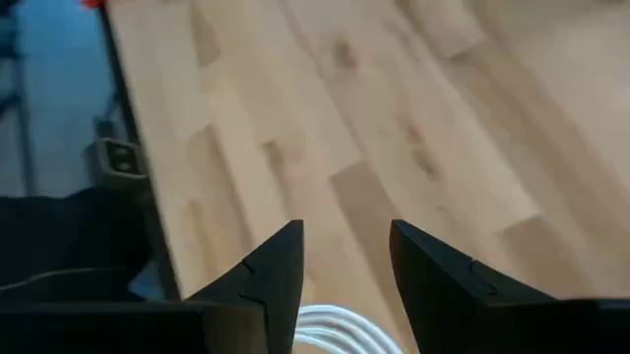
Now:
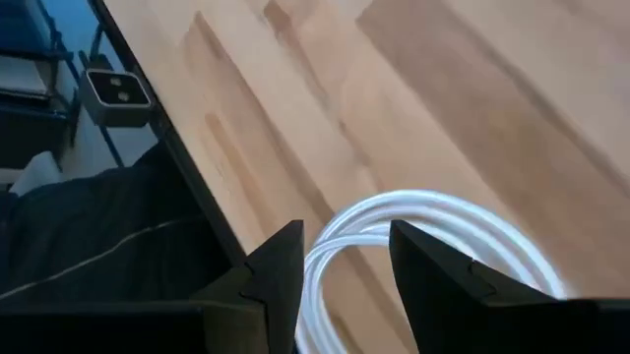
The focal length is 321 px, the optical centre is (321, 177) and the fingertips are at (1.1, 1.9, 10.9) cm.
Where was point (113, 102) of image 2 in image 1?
[115, 170]
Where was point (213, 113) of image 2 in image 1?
[197, 201]
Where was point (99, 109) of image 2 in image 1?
[101, 173]
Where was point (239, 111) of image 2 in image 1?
[222, 208]
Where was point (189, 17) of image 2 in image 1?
[201, 125]
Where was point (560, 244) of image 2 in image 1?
out of view
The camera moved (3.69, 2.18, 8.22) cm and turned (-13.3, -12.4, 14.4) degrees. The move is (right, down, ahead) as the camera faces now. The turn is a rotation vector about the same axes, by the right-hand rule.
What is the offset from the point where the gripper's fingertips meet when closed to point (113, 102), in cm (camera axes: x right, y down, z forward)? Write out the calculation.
In image 1: (115, 170)
Lens distortion: small
With the camera's turn undone = (115, 170) rotated by (13.3, 12.4, -14.4) degrees = (195, 138)
Parallax in x = 195 - 113 = 82 px
Pixels from centre = 195 - 321 = -126 px
Depth = (focal length × move right - pixels from centre × move ahead) / parallax = (321 × 3.69 - (-126) × 8.22) / 82 = (1184.49 - (-1035.72)) / 82 = 2220.21 / 82 = 27.1 cm
Right of the camera ≈ -17.8 cm
Down from the camera ≈ -6.4 cm
Offset = (right, down, depth) - fingertips = (-17.8, -6.4, 27.1) - (1.1, 1.9, 10.9) = (-18.9, -8.3, 16.2) cm
Between the fingers? no
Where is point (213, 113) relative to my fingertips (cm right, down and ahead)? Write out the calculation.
In image 1: (197, 201)
Lens distortion: small
With the camera's turn undone = (197, 201) rotated by (13.3, 12.4, -14.4) degrees = (271, 147)
Parallax in x = 271 - 213 = 58 px
Pixels from centre = 271 - 321 = -50 px
Depth = (focal length × move right - pixels from centre × move ahead) / parallax = (321 × 3.69 - (-50) × 8.22) / 58 = (1184.49 - (-411)) / 58 = 1595.49 / 58 = 27.5 cm
Right of the camera = (x - centre x) × depth / focal length = (213 - 321) × 27.5 / 321 = -9.3 cm
Down from the camera = (y - centre y) × depth / focal length = (113 - 177) × 27.5 / 321 = -5.5 cm
Offset = (right, down, depth) - fingertips = (-9.3, -5.5, 27.5) - (1.1, 1.9, 10.9) = (-10.4, -7.4, 16.6) cm
Between the fingers? no
